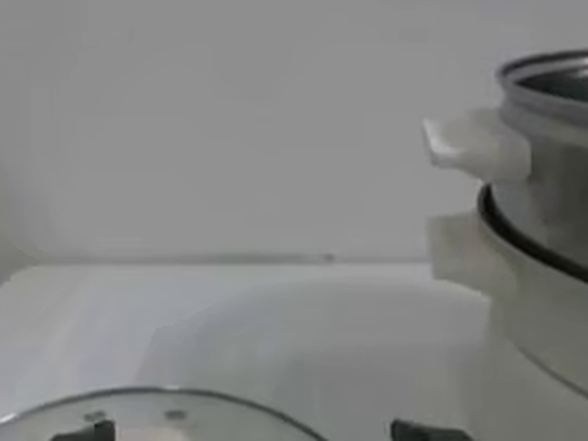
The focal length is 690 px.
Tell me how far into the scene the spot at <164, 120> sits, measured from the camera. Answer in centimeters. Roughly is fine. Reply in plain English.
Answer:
In this image, the depth of the spot at <164, 120> is roughly 66cm.
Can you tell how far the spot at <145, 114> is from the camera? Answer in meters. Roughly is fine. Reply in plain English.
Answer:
The camera sees the spot at <145, 114> at a depth of 0.66m.
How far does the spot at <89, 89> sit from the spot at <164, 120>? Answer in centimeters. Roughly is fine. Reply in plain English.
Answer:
The 3D distance between the spot at <164, 120> and the spot at <89, 89> comes to 8cm.
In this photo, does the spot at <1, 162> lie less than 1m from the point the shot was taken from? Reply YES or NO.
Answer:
YES
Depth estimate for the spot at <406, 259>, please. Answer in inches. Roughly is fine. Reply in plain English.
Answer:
The distance between the lens and the spot at <406, 259> is 28in.
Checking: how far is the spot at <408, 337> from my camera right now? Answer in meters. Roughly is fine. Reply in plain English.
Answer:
The estimated depth of the spot at <408, 337> from the camera is 0.56m.
